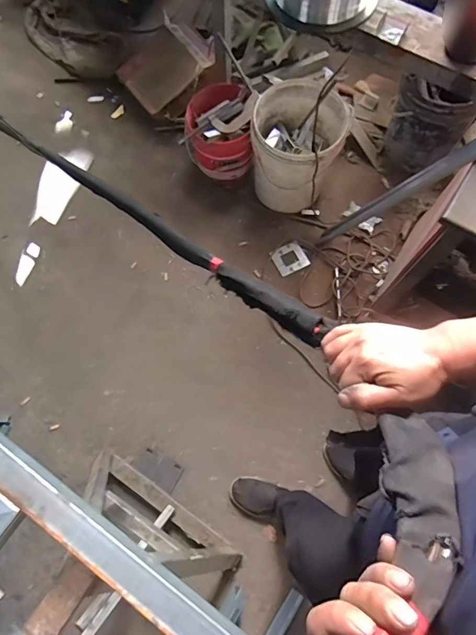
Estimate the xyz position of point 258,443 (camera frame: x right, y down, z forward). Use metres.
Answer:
(0.065, 0.407, 1.347)

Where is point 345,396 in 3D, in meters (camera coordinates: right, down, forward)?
(0.109, 0.081, 0.424)

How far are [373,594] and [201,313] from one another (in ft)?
3.95

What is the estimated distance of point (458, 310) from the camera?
146.8cm

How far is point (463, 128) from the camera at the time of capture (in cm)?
142.5

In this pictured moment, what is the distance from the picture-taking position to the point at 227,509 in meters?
1.29

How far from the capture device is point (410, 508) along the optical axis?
0.33 m

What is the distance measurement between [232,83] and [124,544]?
1491mm

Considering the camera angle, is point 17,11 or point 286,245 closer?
point 286,245

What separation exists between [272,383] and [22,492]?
916mm

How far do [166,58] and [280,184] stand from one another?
0.77m

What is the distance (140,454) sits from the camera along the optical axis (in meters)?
1.35

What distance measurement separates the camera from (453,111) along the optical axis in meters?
1.31

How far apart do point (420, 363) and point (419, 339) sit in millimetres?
30

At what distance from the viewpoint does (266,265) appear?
5.061 feet

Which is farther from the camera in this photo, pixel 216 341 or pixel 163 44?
pixel 163 44

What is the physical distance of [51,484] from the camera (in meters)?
0.56

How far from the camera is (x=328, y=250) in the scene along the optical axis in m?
1.57

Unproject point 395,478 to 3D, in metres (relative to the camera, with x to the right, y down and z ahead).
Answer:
(0.135, 0.138, 0.356)

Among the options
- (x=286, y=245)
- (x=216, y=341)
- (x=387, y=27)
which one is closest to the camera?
(x=387, y=27)

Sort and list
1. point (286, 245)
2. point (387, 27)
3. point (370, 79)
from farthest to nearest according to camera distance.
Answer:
point (370, 79) → point (286, 245) → point (387, 27)

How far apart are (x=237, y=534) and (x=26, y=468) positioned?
891 mm

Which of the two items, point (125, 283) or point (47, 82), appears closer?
point (125, 283)
